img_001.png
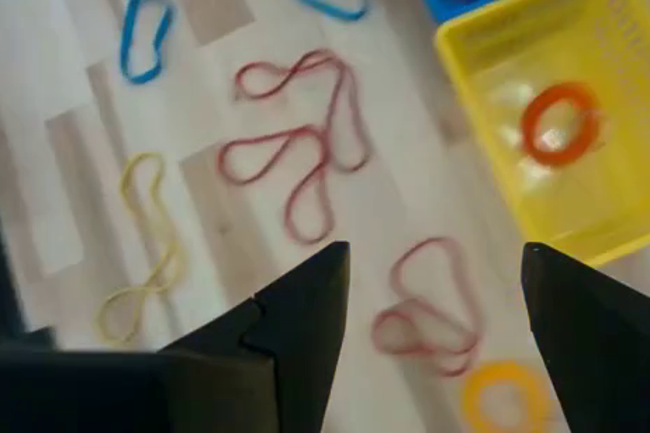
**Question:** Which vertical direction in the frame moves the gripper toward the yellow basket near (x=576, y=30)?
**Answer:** Up.

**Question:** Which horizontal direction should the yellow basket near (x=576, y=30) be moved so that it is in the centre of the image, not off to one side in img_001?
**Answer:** Left.

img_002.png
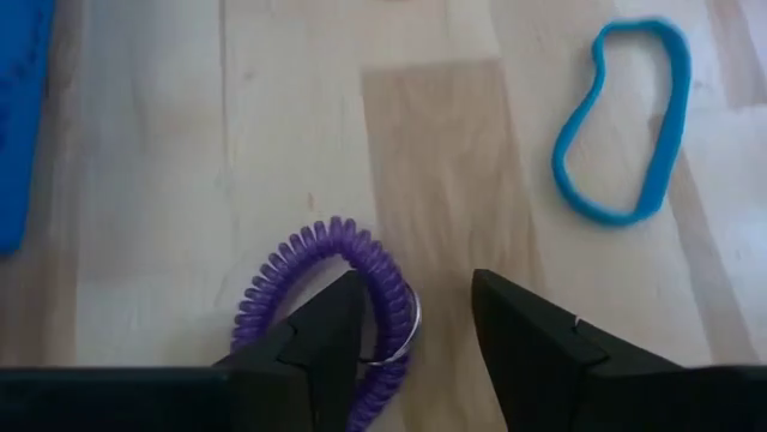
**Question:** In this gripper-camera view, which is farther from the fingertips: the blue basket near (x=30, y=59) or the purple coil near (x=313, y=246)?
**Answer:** The blue basket.

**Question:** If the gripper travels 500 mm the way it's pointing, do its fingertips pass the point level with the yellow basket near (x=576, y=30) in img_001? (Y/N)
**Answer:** Y.

